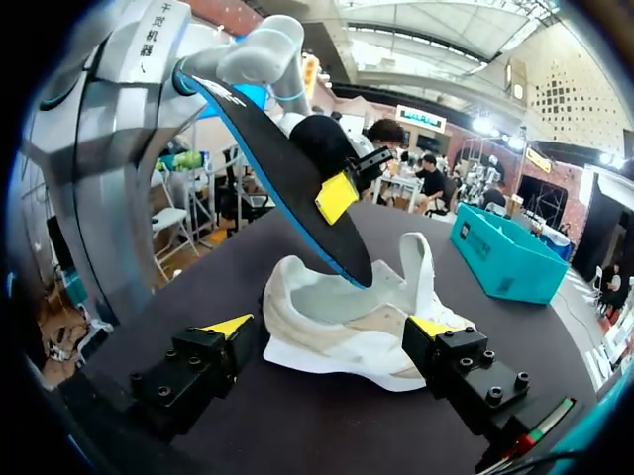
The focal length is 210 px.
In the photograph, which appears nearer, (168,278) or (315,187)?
(315,187)

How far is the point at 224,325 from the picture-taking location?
85 millimetres

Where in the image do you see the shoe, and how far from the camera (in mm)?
(337, 332), 177 mm

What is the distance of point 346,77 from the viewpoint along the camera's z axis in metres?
4.993

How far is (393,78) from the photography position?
4580mm

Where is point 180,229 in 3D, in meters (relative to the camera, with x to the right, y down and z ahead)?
(-1.412, -0.136, 1.599)

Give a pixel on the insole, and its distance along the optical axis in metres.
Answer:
(278, 168), 0.121 metres

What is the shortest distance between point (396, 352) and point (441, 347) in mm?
140

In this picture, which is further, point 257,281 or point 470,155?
point 470,155

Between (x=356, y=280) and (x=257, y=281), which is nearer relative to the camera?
(x=356, y=280)

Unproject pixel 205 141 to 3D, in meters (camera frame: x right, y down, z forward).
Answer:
(-1.737, -1.424, 2.264)

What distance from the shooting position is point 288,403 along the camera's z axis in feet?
0.560

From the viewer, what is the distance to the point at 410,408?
17.2 centimetres

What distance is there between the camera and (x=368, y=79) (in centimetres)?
490.1

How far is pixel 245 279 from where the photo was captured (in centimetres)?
34.5

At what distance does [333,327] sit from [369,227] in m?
0.516

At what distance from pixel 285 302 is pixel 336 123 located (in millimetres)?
202

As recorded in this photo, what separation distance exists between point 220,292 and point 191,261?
1594mm

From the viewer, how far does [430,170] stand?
2.676m
